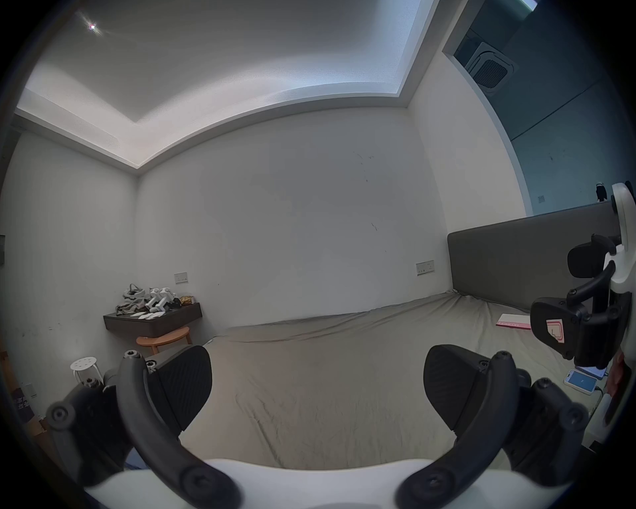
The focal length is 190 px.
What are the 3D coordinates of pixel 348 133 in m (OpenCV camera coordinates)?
(0.276, -1.093, 1.462)

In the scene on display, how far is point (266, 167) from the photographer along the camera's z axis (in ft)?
4.876

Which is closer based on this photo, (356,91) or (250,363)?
(250,363)

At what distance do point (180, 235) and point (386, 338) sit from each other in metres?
1.907

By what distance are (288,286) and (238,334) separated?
549 millimetres

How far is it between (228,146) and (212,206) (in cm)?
61.7

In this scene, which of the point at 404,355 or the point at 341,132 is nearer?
the point at 404,355

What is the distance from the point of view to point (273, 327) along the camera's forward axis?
1.353 meters

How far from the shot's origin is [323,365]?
763 millimetres

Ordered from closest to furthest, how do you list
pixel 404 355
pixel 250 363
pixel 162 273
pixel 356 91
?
pixel 404 355, pixel 250 363, pixel 356 91, pixel 162 273

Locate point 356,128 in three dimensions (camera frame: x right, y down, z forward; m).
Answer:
(0.351, -1.159, 1.461)

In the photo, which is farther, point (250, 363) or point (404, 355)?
point (250, 363)

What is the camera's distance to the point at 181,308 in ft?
4.143

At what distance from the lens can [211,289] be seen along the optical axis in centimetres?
149.3

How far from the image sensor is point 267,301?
146.9 cm

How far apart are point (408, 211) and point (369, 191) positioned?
0.365 metres

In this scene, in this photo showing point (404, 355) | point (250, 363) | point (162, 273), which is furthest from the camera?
point (162, 273)

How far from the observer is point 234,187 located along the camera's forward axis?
1.496 metres

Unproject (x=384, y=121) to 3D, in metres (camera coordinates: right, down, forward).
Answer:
(0.641, -1.289, 1.452)

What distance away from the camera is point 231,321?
1.480 m

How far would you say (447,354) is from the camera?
0.213 feet

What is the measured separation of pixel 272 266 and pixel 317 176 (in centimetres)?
81.7

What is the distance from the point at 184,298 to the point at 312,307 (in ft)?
3.835
